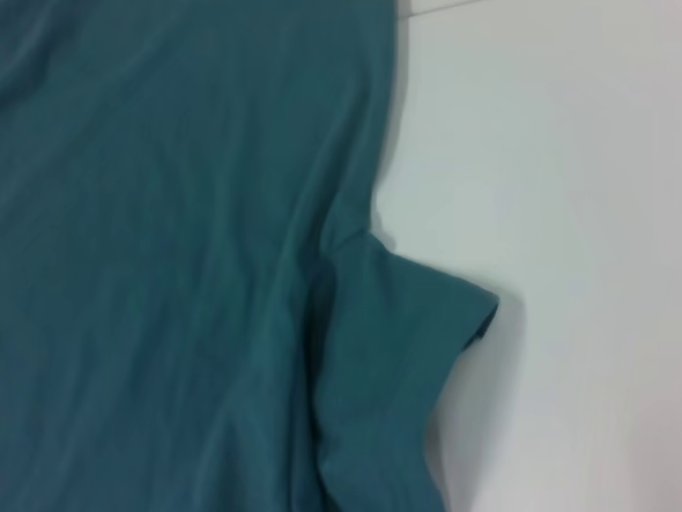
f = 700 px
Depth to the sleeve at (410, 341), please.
Roughly 30.0 centimeters.

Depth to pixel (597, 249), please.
Roughly 30.1 centimeters.

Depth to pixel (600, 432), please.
Roughly 26.8 centimeters.

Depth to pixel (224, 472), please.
Roughly 29.8 centimeters.

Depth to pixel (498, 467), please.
Roughly 27.3 centimeters.

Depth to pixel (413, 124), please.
Roughly 35.9 centimeters.

